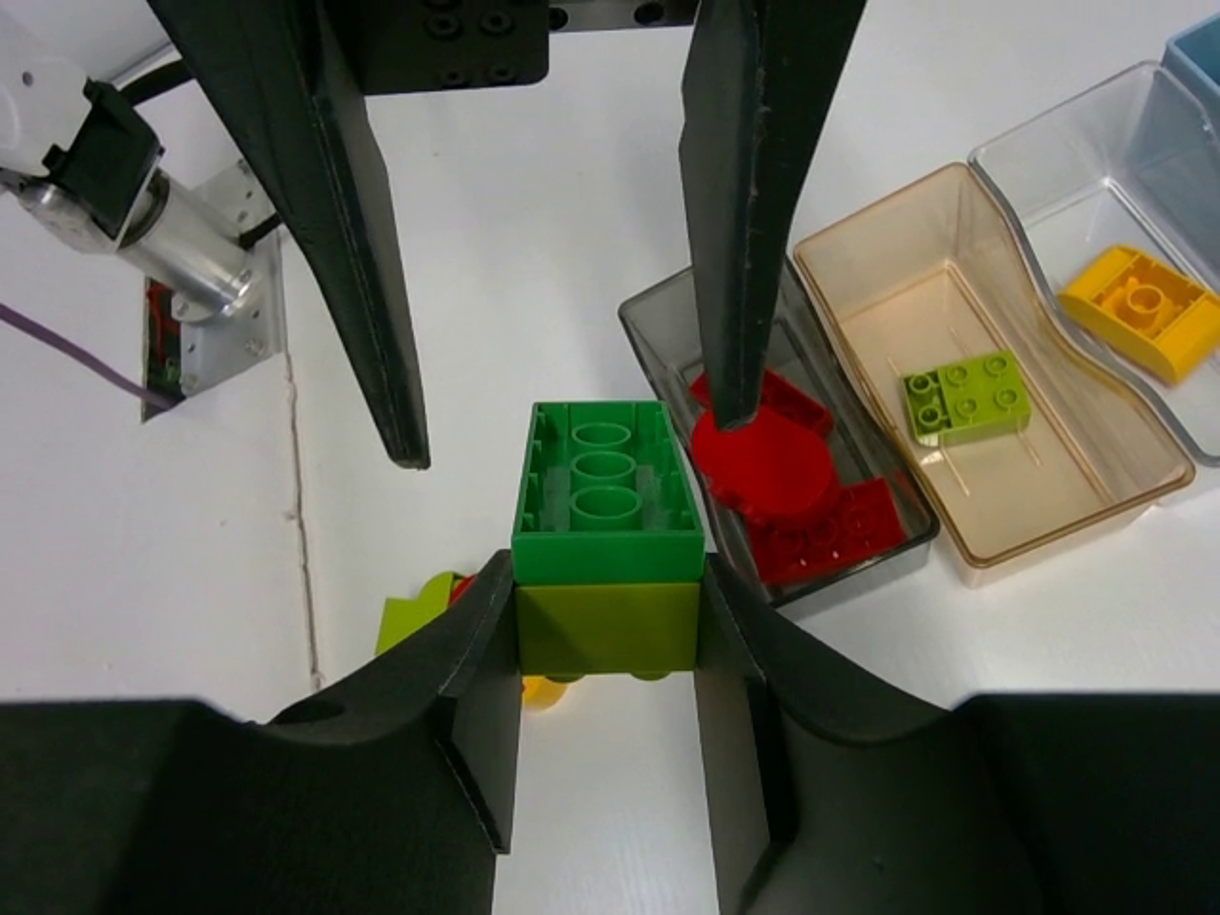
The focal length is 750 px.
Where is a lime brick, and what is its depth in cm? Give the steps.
Pixel: (967, 399)
Opposite edges: (957, 360), (975, 438)
Size in pixels = sqrt((975 - 957)^2 + (438 - 360)^2) = 80 px
Real size ≈ 3.5 cm
Depth = focal length * real size / size in pixels = 750 * 3.5 / 80 = 32.8 cm
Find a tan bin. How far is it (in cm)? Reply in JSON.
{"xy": [1068, 479], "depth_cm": 32.1}
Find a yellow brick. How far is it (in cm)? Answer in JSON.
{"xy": [1142, 304], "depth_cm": 32.1}
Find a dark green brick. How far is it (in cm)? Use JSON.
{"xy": [607, 492], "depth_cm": 14.1}
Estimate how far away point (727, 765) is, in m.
0.106
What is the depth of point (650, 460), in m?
0.159
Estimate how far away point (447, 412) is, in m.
0.453
